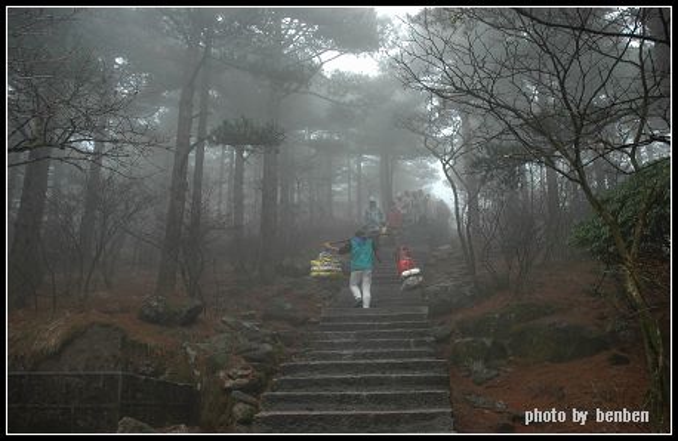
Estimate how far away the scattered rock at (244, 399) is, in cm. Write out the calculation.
Opposite edges: (231, 394), (258, 402)
Actual size: about 39.0 cm
Size in the image = sqrt((258 - 231)^2 + (402 - 394)^2) = 28 px
Focal length: about 520 px
Distance = focal length * actual size / size in the image = 520 * 39.0 / 28 = 724.3 cm
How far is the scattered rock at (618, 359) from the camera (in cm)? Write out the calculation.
Opposite edges: (607, 359), (629, 359)
Actual size: about 29.3 cm
Size in the image = 629 - 607 = 22 px
Distance = focal length * actual size / size in the image = 520 * 29.3 / 22 = 692.5 cm
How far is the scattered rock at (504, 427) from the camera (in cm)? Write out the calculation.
Opposite edges: (496, 427), (515, 427)
Actual size: about 22.8 cm
Size in the image = 515 - 496 = 19 px
Distance = focal length * actual size / size in the image = 520 * 22.8 / 19 = 624.0 cm
